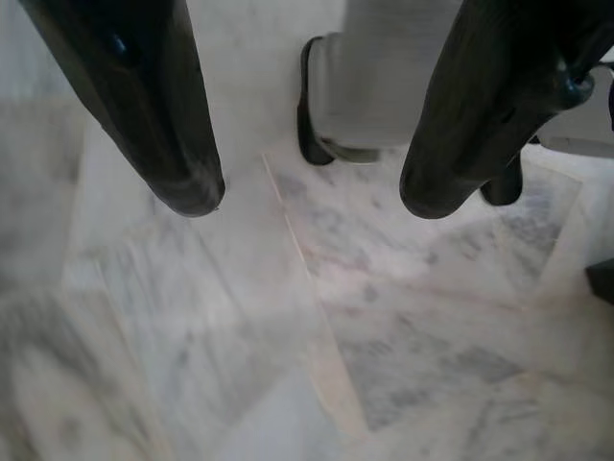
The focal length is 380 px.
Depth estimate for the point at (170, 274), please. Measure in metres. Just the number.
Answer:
0.62
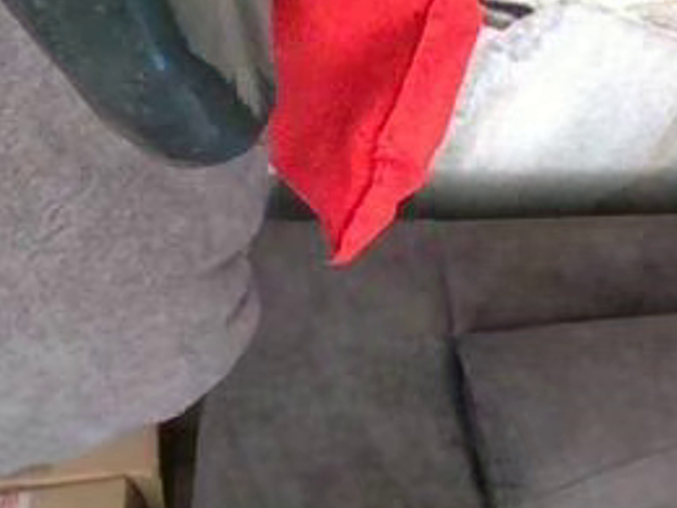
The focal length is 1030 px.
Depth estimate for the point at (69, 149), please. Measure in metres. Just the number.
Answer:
0.22
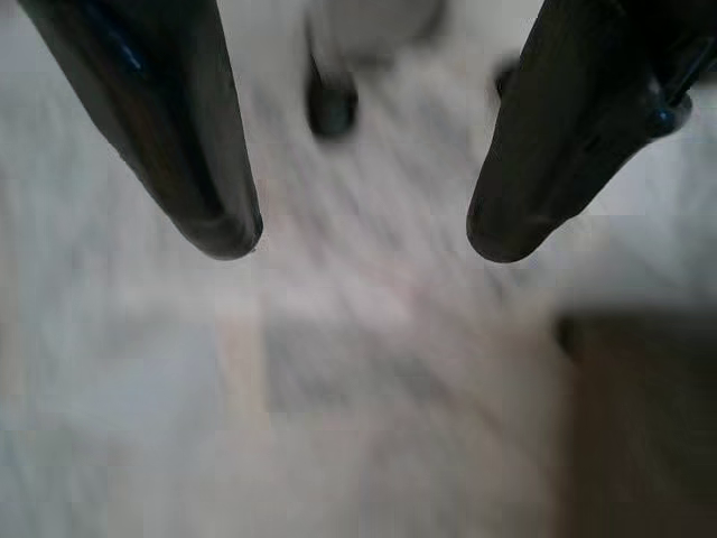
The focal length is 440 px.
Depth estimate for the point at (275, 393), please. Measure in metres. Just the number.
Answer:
0.64
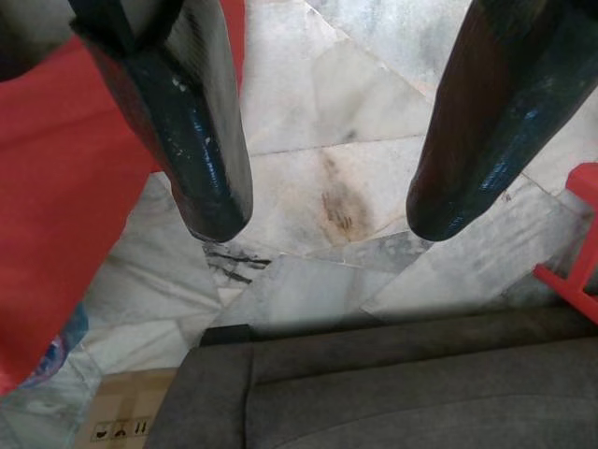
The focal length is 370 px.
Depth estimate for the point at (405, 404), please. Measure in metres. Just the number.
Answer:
0.74
